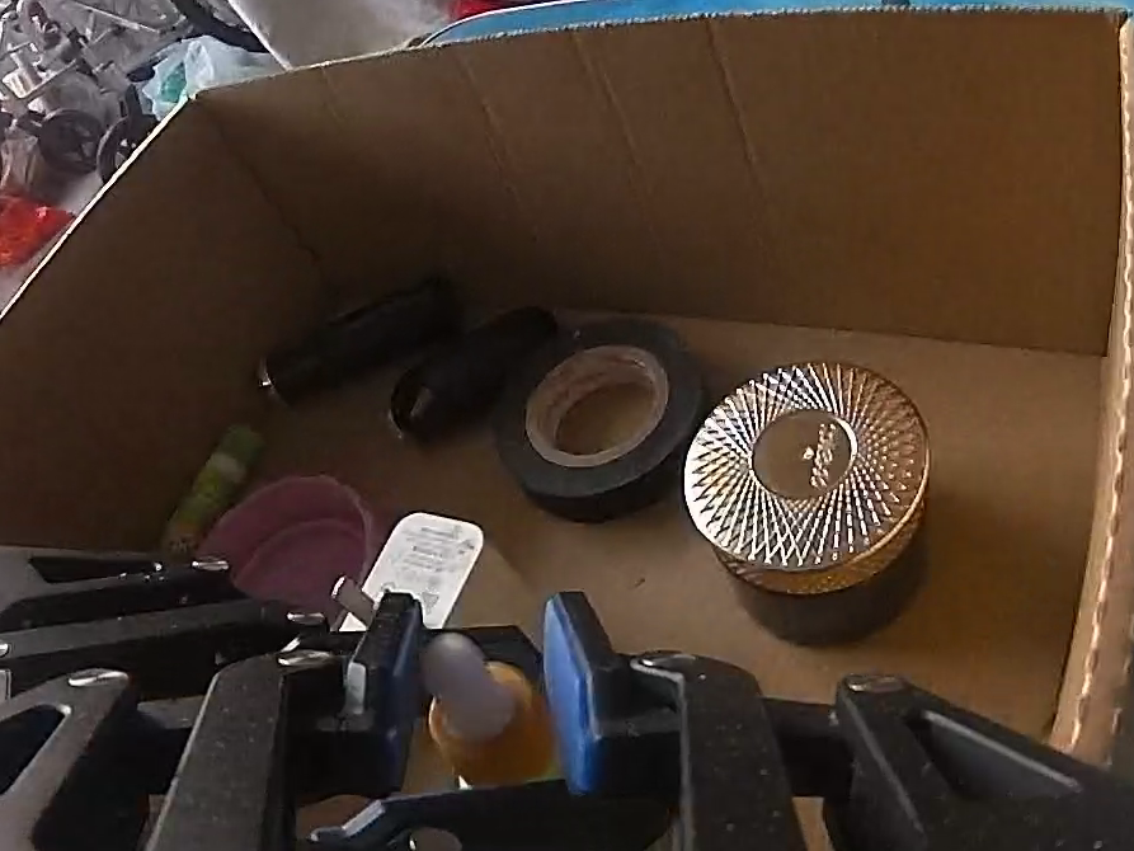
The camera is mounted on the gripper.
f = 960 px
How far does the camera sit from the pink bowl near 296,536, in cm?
~33.4 cm
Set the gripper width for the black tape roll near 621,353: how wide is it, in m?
~0.068 m
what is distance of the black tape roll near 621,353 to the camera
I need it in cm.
~31.3 cm
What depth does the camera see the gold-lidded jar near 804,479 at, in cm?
~21.6 cm
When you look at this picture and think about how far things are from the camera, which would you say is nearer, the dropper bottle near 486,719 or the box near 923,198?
the dropper bottle
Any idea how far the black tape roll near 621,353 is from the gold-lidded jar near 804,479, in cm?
~10.7 cm
